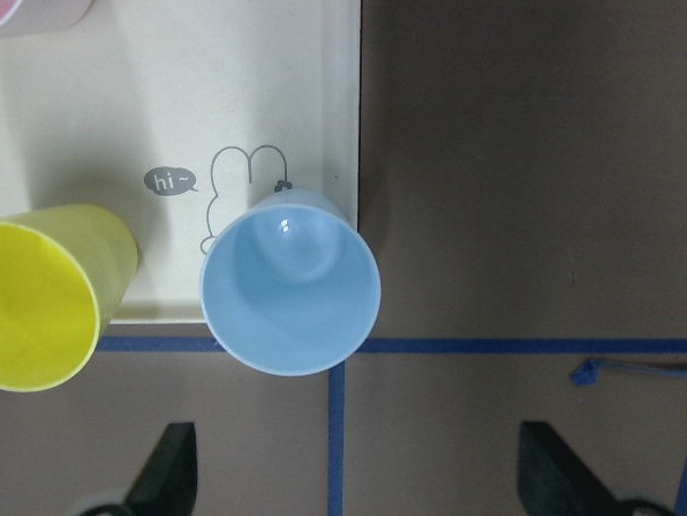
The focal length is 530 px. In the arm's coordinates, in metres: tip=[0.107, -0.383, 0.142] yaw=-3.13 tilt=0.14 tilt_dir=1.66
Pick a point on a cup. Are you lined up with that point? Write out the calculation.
Cup: at (39, 278)
Going straight down, the gripper lands at: (346, 314)
Error right in the picture ≈ -0.159 m
Error up in the picture ≈ 0.010 m
Picture right, in the arm's axes = (cos(yaw), sin(yaw)) = (cos(-3.13), sin(-3.13)) = (-1.000, -0.012)
Picture up, in the arm's axes = (-sin(yaw), cos(yaw)) = (0.012, -1.000)
Move = error right × picture right + error up × picture up = -0.159 × (-1.000, -0.012) + 0.010 × (0.012, -1.000) = (0.159, -0.008) m
New position = tip + move = (0.107, -0.383) + (0.159, -0.008) = (0.266, -0.391) m
Length of the move = √(0.159² + (-0.008)²) = 0.159 m
Lined up (within 0.02 m)? 0.159 ≥ 0.02, so no
